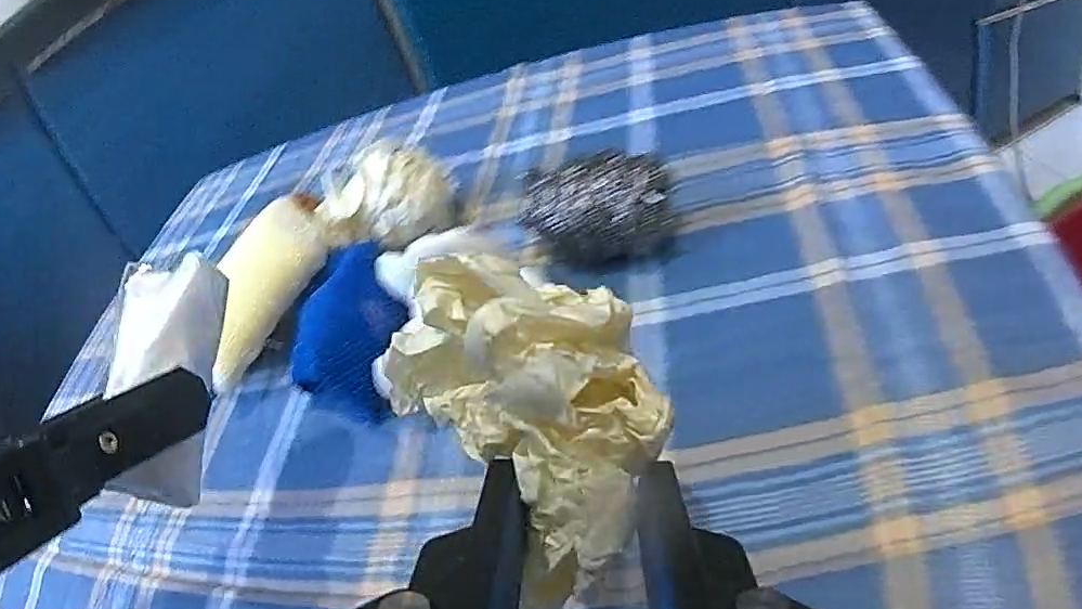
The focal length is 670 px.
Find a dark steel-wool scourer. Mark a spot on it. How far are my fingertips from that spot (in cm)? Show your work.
Where the fingertips would meet: at (586, 493), depth ≈ 12.9 cm
Dark steel-wool scourer: at (600, 207), depth ≈ 24.9 cm
Forward = object depth - fingertip depth = 24.9 - 12.9 = 12.0 cm
Right of the fingertips ≈ 0.6 cm
Down from the fingertips ≈ -7.5 cm
Straight-line distance = sqrt(forward^2 + right^2 + down^2) = sqrt(12.0^2 + 0.6^2 + (-7.5)^2) = 14.2 cm
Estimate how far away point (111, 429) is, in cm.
12.6
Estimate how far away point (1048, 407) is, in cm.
16.2
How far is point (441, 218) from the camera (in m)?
0.302
